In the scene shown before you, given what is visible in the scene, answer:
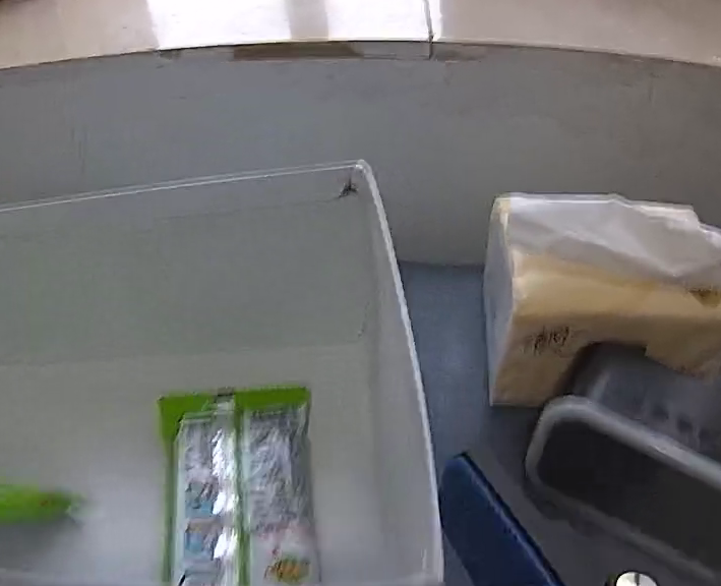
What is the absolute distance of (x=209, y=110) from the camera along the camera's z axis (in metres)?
0.440

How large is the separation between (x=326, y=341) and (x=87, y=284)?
140mm

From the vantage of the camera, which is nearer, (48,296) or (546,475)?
(546,475)

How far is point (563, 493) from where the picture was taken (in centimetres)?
28.6

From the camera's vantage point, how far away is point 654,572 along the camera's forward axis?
0.260m

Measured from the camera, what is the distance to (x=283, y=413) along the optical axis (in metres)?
0.317

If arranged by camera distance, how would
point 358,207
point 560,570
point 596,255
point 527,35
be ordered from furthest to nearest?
point 527,35 > point 358,207 > point 596,255 > point 560,570

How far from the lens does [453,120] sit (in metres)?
0.431

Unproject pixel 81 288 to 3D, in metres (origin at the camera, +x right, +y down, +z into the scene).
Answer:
(-0.152, -0.002, 0.319)

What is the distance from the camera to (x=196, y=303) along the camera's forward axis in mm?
336

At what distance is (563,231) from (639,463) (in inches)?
4.15

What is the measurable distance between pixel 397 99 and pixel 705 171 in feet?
0.820

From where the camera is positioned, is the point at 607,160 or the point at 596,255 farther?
the point at 607,160

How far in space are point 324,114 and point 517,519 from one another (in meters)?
0.384

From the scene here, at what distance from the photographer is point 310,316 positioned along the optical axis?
0.350 meters

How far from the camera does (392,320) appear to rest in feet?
0.783

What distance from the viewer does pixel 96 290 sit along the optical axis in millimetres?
322

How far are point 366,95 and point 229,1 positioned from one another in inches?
7.02

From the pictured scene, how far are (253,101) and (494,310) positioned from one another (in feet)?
0.748

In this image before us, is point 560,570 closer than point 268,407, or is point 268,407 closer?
point 560,570

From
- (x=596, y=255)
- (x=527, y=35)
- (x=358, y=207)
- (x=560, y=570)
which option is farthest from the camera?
(x=527, y=35)

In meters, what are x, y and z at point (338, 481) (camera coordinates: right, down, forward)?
(-0.008, 0.093, 0.301)

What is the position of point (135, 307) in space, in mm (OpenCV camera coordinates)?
(-125, 9, 332)
